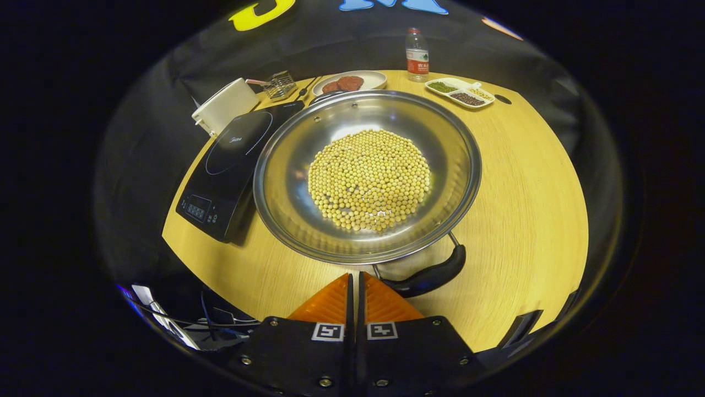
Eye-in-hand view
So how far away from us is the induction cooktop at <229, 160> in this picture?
Approximately 26.6 centimeters.
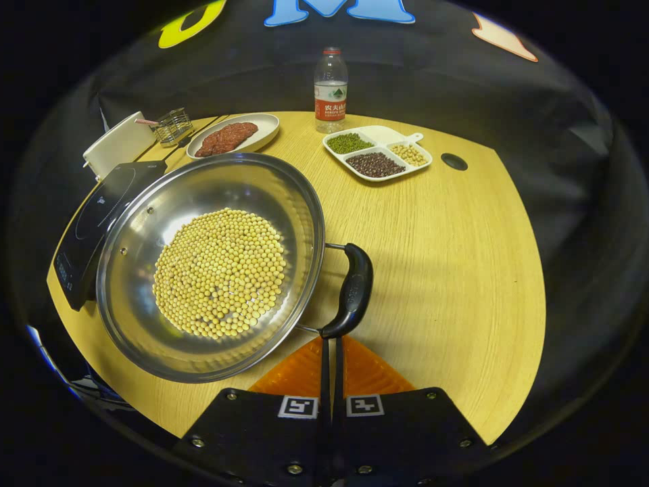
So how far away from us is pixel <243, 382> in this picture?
Approximately 15.9 centimeters.
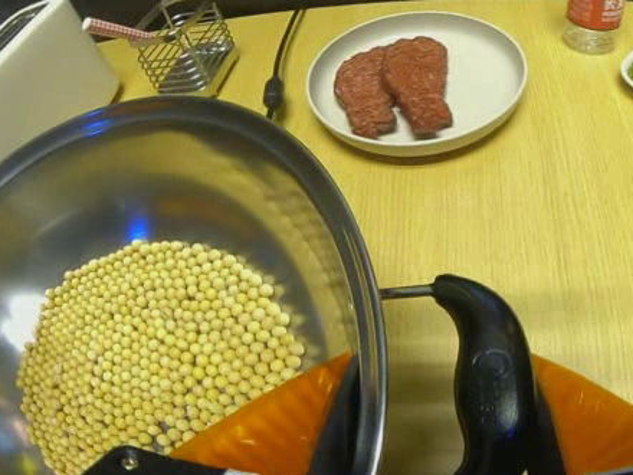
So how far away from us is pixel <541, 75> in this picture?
Approximately 38.1 centimeters.
